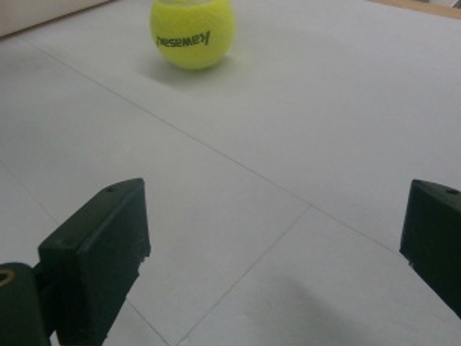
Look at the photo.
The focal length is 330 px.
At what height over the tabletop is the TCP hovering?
About 1.8 inches
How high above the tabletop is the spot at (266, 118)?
About 0.0 inches
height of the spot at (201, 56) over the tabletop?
About 0.8 inches
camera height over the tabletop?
About 5.2 inches
